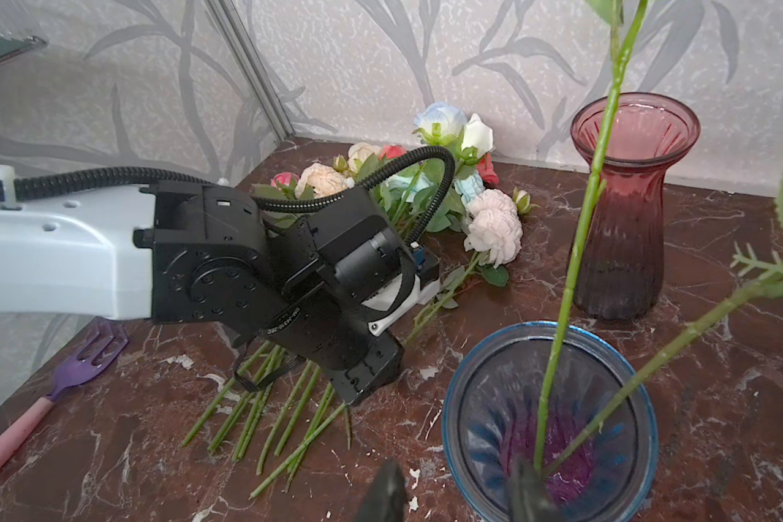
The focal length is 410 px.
the red vase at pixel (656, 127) horizontal offset from tool tip = 188 mm right
end effector approach distance the red vase = 309 mm
